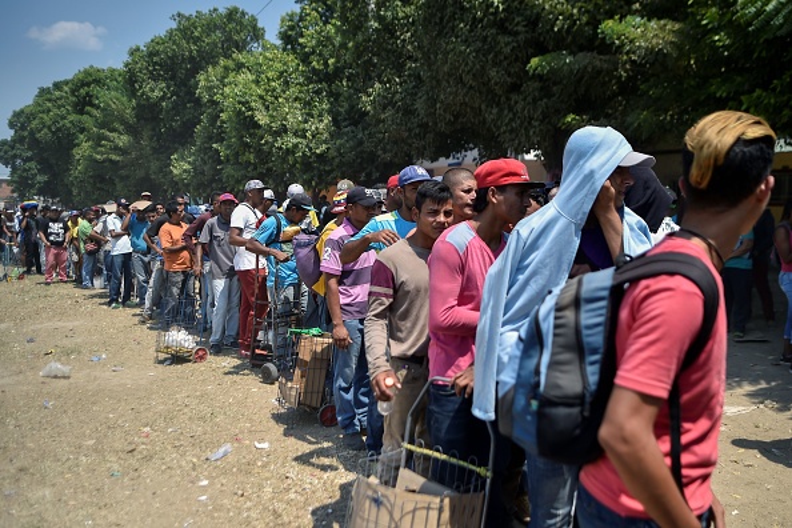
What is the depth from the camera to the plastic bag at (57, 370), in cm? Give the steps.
Edges: (40, 372), (71, 373)
True size parallel to the image plane ≈ 37.8 cm
Size in the image = √((71 - 40)² + (373 - 372)²) = 31 px
Focal length ≈ 640 px
Distance from the camera = focal length · true size / size in the image = 640 · 37.8 / 31 = 780.4 cm
